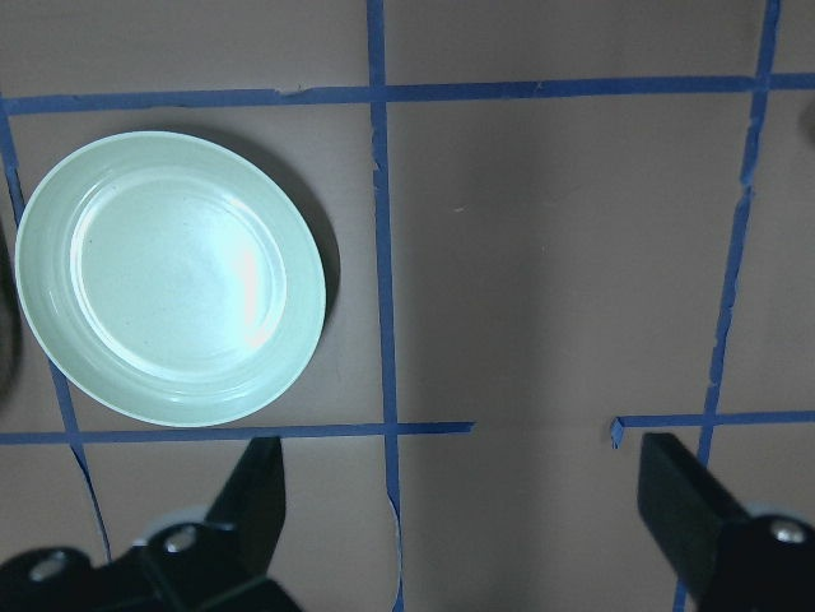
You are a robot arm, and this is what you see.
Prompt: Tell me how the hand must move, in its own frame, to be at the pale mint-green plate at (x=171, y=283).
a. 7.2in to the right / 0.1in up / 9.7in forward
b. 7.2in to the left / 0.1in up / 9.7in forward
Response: b. 7.2in to the left / 0.1in up / 9.7in forward

